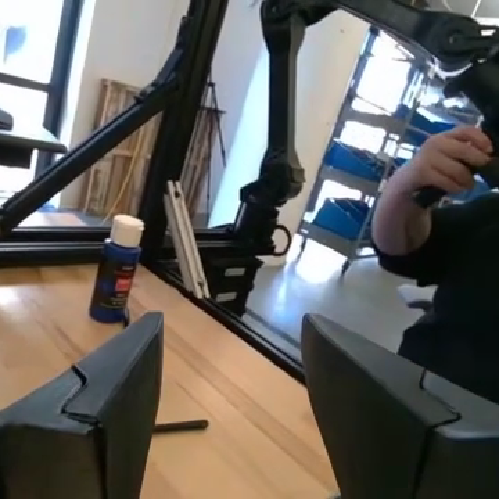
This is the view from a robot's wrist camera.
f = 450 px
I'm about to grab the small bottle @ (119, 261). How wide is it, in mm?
about 31 mm

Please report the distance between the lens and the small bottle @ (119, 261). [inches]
about 15.8 in

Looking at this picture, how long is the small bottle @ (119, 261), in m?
about 0.101 m

